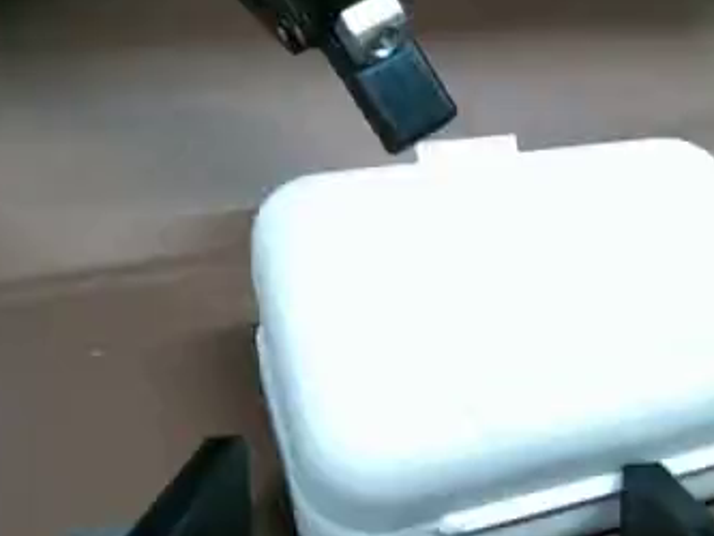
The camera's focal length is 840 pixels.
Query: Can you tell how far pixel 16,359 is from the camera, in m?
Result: Roughly 0.212 meters from the viewpoint.
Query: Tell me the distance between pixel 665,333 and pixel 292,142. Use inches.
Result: It's about 8.4 inches.
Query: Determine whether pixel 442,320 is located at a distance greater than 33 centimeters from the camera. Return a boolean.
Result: False
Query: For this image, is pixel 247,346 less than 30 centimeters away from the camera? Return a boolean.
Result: True
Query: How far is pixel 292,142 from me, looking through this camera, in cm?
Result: Roughly 33.1 centimeters from the viewpoint.
